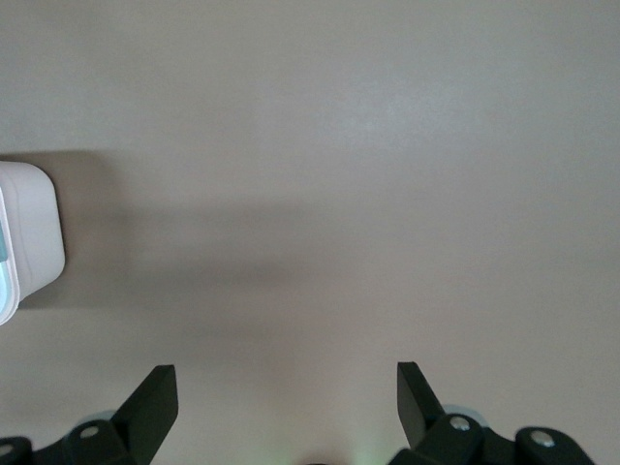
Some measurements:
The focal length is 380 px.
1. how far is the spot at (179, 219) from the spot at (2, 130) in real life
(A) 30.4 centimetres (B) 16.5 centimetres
A
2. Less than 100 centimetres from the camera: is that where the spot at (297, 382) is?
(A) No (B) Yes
B
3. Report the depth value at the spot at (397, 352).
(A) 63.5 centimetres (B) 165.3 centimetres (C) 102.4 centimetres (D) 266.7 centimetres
A
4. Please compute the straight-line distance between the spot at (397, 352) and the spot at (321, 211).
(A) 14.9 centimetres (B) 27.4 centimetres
B
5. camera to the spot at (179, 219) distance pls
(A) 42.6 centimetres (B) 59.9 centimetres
B
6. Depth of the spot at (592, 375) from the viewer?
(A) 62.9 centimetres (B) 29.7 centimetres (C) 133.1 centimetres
A
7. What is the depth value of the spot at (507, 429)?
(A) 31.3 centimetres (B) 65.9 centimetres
B
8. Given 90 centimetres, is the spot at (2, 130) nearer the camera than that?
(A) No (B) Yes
B
